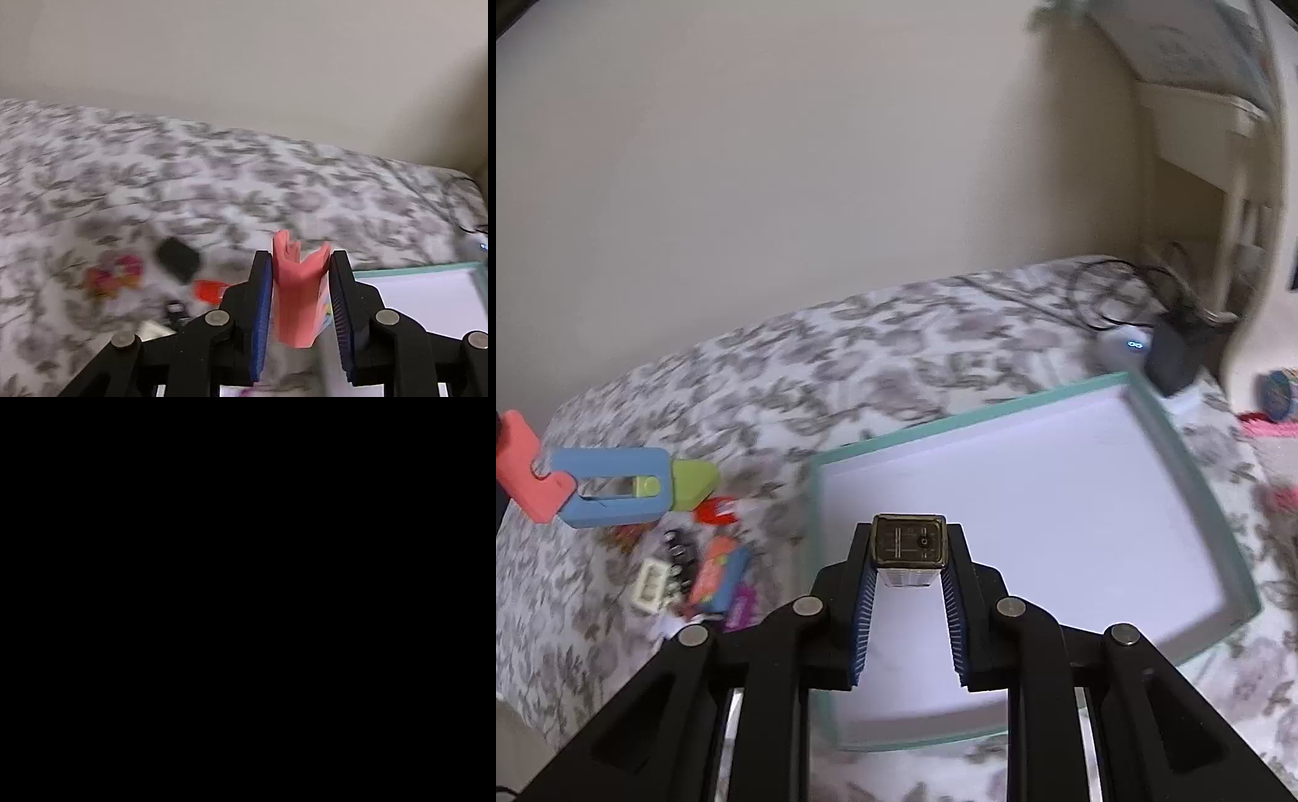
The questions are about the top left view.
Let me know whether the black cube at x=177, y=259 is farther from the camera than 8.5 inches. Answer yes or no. yes
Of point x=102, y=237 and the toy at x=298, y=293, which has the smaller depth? the toy at x=298, y=293
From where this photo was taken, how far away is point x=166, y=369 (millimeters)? 70 millimeters
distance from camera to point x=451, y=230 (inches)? 18.0 inches
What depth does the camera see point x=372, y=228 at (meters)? 0.453 meters
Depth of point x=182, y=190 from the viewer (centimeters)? 47.6 centimeters
